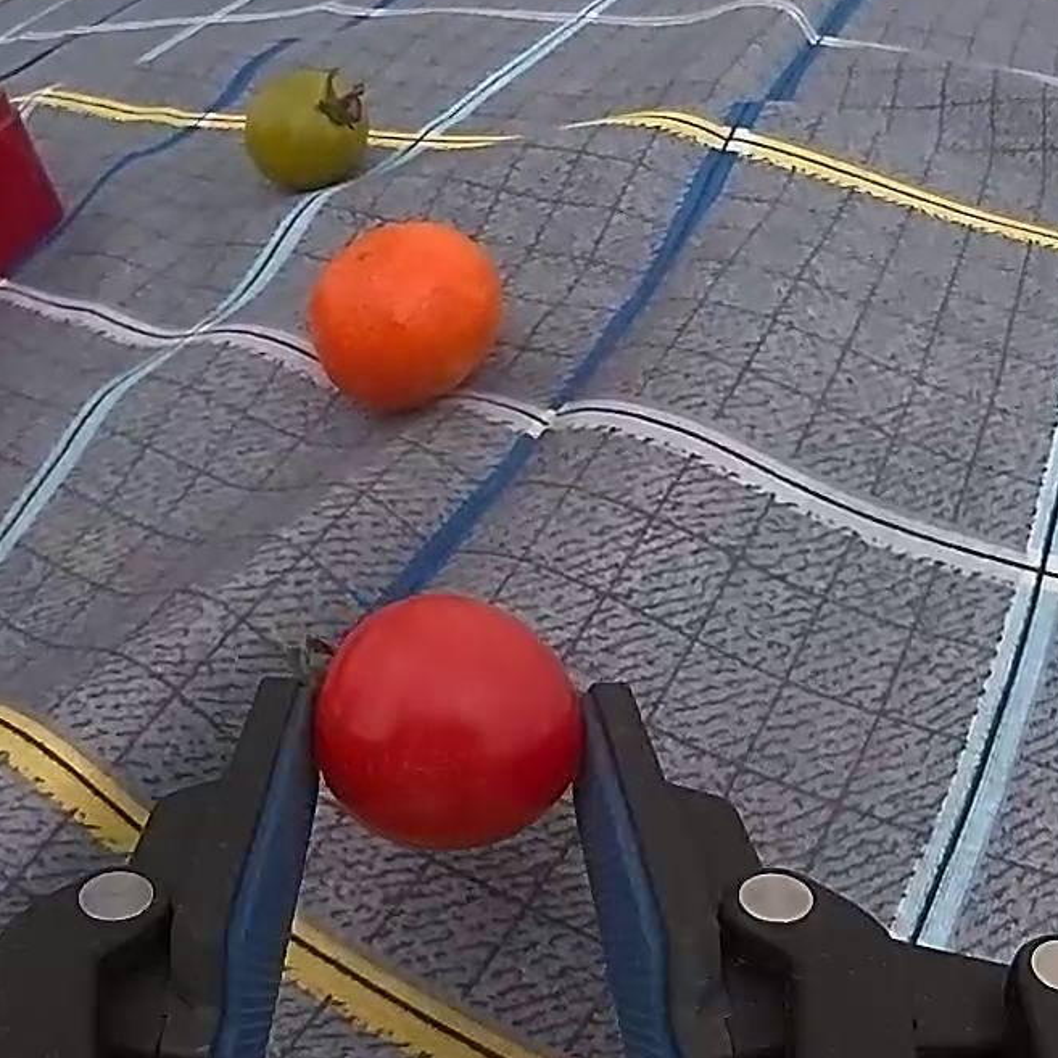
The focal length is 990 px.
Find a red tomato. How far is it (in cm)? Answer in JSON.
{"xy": [448, 735], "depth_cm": 10.4}
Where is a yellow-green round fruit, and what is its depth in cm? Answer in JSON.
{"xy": [305, 124], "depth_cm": 27.7}
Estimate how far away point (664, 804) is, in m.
0.090
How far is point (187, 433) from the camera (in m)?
0.222
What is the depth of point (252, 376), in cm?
23.1
